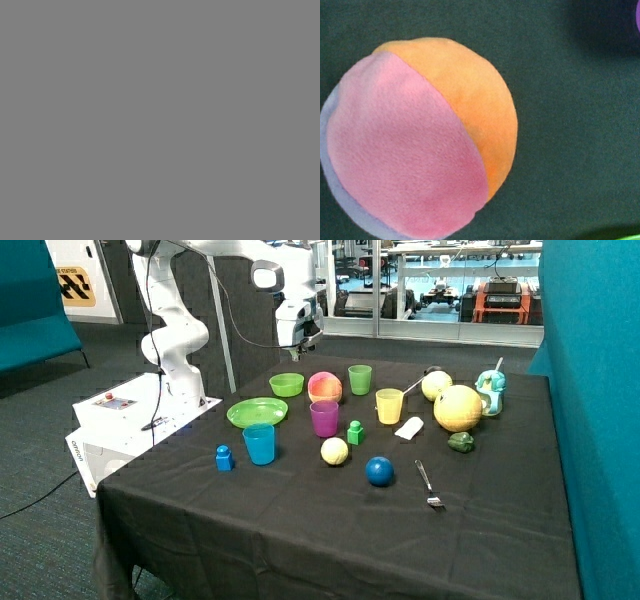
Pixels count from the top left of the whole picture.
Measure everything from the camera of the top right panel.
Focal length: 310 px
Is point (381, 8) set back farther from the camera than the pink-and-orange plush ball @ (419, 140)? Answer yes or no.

yes

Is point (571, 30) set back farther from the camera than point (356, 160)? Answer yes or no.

yes

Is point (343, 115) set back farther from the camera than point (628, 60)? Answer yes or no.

no

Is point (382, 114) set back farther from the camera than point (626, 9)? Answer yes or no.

no

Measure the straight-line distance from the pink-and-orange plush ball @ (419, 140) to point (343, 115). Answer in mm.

38 mm

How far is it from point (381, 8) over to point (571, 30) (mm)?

141 mm

